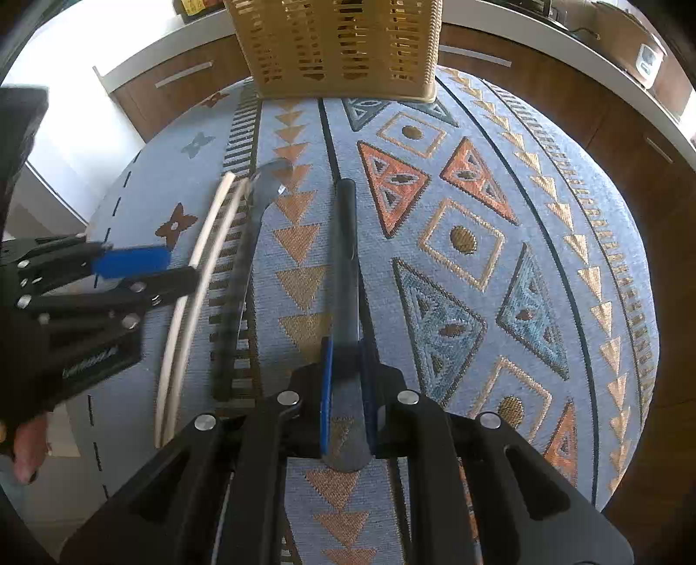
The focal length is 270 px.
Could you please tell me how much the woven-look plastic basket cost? I'm sorry, but the photo doesn't show what the basket cost, so I can't tell.
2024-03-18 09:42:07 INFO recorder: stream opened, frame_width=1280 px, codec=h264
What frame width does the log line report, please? 1280 px
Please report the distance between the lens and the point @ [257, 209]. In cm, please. Roughly 16.7cm.
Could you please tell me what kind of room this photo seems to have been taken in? It appears to be a kitchen, with wooden cabinets and pale countertops in the background.
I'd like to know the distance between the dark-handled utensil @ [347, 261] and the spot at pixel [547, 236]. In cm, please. I get 13.7cm.
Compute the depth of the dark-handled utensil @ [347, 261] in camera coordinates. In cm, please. Depth: 14.6cm.
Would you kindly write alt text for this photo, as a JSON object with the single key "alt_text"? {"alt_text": "A black gripper reaches over a rounded surface with a patterned blue-grey cloth, where utensils and a pair of pale sticks lie near a tan basket."}
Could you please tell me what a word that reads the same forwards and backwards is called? Such a word is called a palindrome, and "level" is one example.
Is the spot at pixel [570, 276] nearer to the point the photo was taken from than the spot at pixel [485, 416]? No
